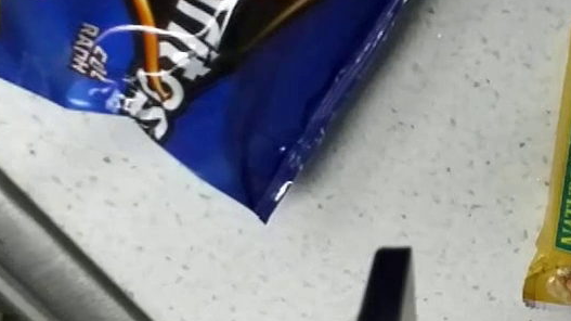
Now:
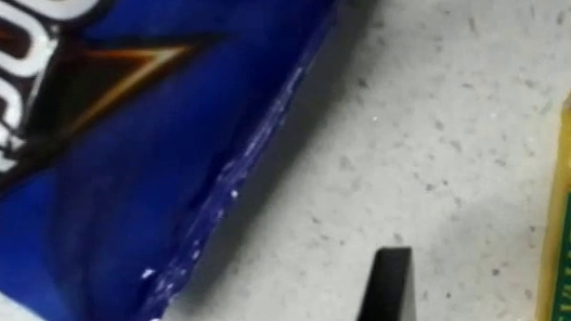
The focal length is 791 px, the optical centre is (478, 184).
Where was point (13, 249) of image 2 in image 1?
[202, 129]
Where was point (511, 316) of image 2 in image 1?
[533, 176]
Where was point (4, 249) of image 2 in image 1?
[196, 130]
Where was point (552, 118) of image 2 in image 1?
[564, 33]
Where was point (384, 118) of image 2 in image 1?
[445, 35]
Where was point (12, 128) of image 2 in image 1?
[211, 46]
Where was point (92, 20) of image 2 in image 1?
out of view
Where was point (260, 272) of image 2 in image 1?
[352, 150]
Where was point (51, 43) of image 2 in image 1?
out of view
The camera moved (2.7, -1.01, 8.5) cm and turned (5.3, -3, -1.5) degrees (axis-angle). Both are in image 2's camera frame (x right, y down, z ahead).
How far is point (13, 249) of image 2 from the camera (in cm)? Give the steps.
Same point in image 1: (202, 129)
Lens distortion: small
Corrected for the turn = (202, 129) rotated by (-5.3, 3, 1.5) degrees = (249, 196)
Disparity in x = 249 − 13 = 236 px
Pixels from centre = 249 − 478 = -229 px
Depth = (focal length × move right − pixels from centre × move ahead) / disparity = (791 × 2.7 − (-229) × 8.5) / 236 = (2135.7 − (-1946.5)) / 236 = 4082.2 / 236 = 17.3 cm
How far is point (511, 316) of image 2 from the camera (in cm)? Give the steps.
Same point in image 1: (533, 176)
Lens distortion: small
Corrected for the turn = (533, 176) rotated by (-5.3, 3, 1.5) degrees = (574, 251)
Disparity in y = 251 − 316 = -65 px
Pixels from centre = 251 − 184 = 67 px
Depth = (focal length × move down − pixels from centre × move ahead) / disparity = (791 × (-1.01) − 67 × 8.5) / (-65) = (-798.91 − 569.5) / (-65) = -1368.41 / (-65) = 21.1 cm
